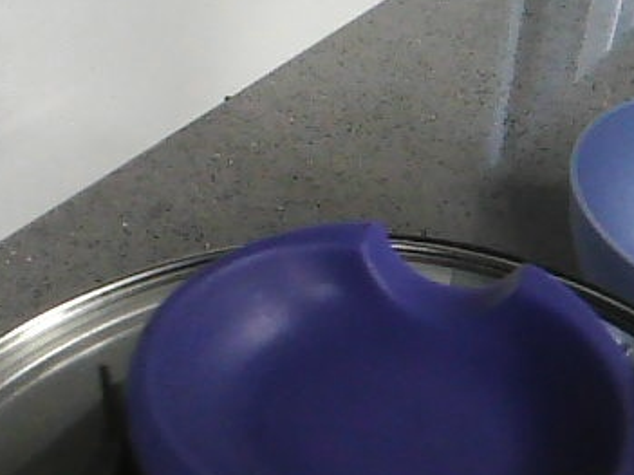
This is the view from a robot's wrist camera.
Could you estimate how far point (42, 474) is from the camera? Roughly is fine. Don't use digits.

eight centimetres

What's the straight distance from point (42, 474) over to point (544, 168)? Roughly is fine. Don't use digits.

forty centimetres

Does point (279, 226) appear closer to the camera than point (391, 398) in this picture? Reply YES or NO.

NO

Point (56, 401) or point (598, 64), which one's closer?

point (56, 401)

Give the depth of point (20, 60) relative to the camera. Roughly is fine. Don't use digits.

thirty-eight centimetres

Let me know the depth of point (544, 168). Roughly is fine. Don't use digits.

forty-five centimetres

Distance between point (20, 60) and point (391, 398) please
Roughly is fine. Don't use digits.

thirty-two centimetres

